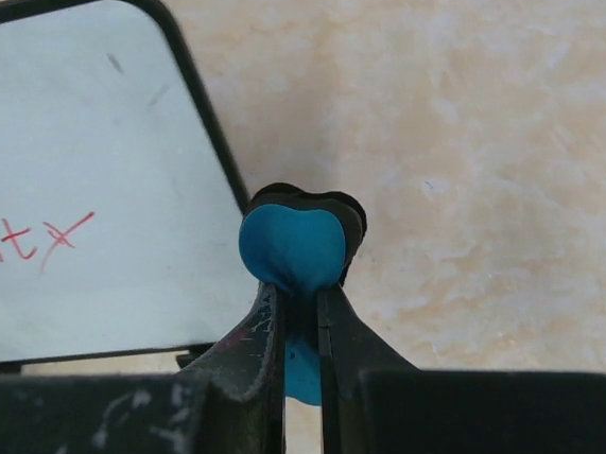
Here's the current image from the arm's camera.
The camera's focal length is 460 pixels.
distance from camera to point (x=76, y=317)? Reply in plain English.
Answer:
The distance between the lens and point (x=76, y=317) is 28 cm.
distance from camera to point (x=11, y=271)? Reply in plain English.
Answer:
The distance between the lens and point (x=11, y=271) is 26 cm.
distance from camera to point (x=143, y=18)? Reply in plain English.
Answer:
The distance between the lens and point (x=143, y=18) is 16 cm.
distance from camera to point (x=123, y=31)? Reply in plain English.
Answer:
The distance between the lens and point (x=123, y=31) is 16 cm.
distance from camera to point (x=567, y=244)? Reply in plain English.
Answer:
The distance between the lens and point (x=567, y=244) is 29 cm.
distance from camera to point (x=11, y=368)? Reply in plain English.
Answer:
The distance between the lens and point (x=11, y=368) is 33 cm.
